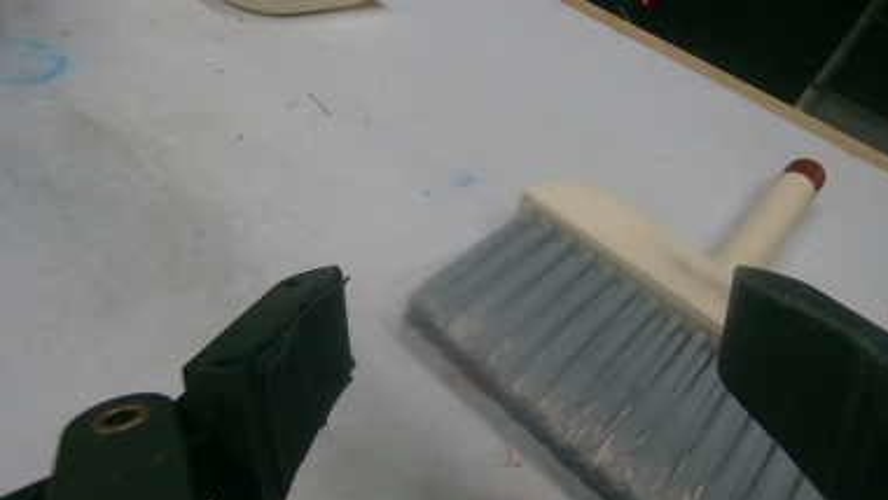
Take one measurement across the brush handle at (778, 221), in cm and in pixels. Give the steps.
Actual size ≈ 2.0 cm
Edges: (756, 204), (791, 231)
Size in the image = √((791 - 756)² + (231 - 204)²) = 44 px
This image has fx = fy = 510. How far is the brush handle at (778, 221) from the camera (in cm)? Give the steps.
Distance from the camera = focal length × actual size / size in the image = 510 × 2.0 / 44 = 23.2 cm
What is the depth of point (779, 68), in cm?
149.9
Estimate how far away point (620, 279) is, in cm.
18.6
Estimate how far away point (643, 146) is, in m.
0.299
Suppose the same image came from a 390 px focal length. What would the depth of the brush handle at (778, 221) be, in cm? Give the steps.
Distance from the camera = focal length × actual size / size in the image = 390 × 2.0 / 44 = 17.7 cm
